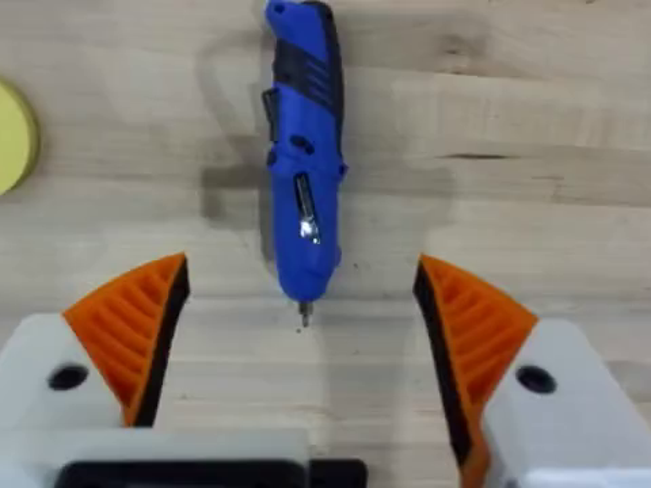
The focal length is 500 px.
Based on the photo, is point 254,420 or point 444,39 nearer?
point 444,39

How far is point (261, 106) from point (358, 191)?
99 millimetres

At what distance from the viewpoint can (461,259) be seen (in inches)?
16.62

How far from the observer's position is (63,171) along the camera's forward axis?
346 mm

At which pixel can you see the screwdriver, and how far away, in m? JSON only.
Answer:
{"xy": [303, 149], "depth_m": 0.332}

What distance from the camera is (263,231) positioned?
0.385m

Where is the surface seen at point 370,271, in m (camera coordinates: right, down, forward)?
(0.037, 0.023, 0.411)

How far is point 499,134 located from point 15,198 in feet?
1.205

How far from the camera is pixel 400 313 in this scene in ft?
1.405

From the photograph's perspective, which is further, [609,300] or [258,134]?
[609,300]

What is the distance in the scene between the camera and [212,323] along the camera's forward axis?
0.402 metres

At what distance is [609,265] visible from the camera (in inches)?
17.63

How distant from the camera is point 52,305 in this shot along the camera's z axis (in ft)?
1.228

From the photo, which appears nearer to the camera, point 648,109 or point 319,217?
point 319,217

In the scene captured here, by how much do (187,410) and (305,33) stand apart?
318 millimetres

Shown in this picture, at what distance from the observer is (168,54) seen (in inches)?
13.21

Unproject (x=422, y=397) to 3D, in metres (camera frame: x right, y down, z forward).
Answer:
(0.087, 0.139, 0.459)

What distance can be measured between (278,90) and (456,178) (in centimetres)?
16.1
